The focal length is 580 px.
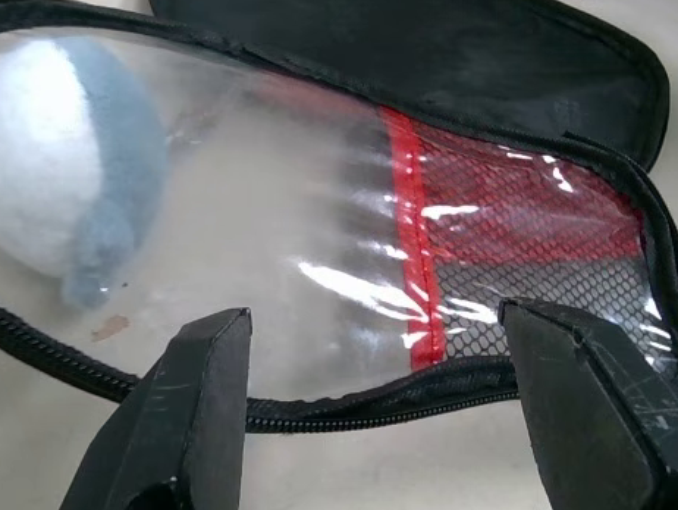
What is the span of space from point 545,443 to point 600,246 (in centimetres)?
15.4

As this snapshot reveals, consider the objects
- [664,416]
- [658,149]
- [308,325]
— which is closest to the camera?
[664,416]

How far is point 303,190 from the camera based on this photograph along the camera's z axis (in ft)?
0.75

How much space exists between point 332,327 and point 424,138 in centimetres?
8.9

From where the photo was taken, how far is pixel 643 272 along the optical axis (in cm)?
22.0

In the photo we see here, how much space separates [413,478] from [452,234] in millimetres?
87

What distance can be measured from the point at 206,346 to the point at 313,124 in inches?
6.96

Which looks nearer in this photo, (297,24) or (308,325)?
(308,325)

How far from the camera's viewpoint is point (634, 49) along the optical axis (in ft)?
0.96

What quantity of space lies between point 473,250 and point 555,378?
0.428 feet

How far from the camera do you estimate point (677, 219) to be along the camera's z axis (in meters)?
0.24

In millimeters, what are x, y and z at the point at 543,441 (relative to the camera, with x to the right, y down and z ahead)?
(32, 29, 90)

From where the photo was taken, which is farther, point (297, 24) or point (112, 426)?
point (297, 24)

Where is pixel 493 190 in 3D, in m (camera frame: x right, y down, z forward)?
(0.060, -0.025, 0.228)

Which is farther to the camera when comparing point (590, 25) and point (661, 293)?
point (590, 25)

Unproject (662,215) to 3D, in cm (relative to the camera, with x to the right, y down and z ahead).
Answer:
(12.5, -1.5, 22.6)

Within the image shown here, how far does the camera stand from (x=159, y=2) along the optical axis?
0.874ft

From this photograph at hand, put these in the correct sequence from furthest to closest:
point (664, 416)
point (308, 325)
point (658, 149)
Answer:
point (658, 149) → point (308, 325) → point (664, 416)

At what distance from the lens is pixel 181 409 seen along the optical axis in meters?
0.07

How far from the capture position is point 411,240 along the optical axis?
212mm

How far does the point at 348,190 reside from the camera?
8.98 inches

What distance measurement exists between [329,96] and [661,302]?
15.2 cm

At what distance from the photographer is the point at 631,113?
26.8cm
